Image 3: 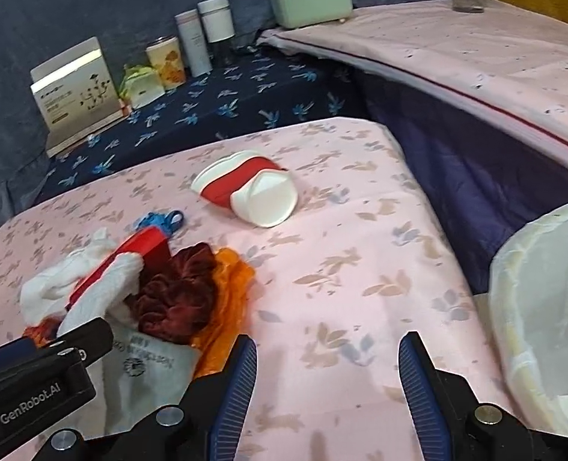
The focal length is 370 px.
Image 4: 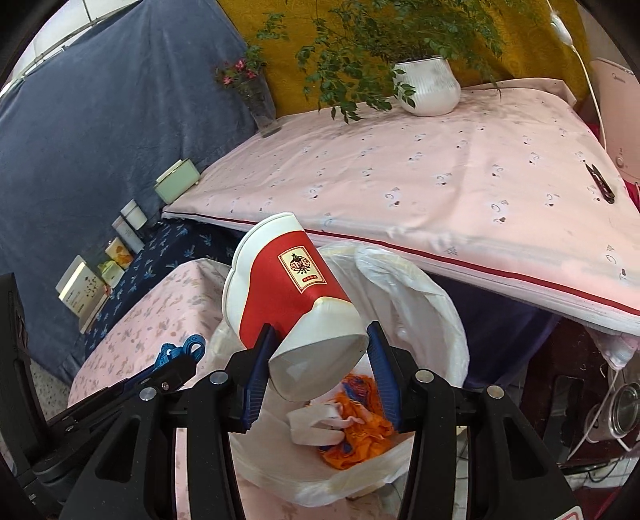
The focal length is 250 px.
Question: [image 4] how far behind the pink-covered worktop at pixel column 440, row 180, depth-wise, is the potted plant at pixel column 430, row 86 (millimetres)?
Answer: 107

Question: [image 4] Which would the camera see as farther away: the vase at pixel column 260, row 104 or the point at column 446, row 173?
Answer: vase at pixel column 260, row 104

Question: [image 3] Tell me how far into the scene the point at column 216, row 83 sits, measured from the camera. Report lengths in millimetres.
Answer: 858

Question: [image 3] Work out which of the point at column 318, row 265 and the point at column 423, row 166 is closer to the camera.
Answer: point at column 318, row 265

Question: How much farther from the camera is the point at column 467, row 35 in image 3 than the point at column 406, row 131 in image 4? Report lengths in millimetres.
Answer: 201

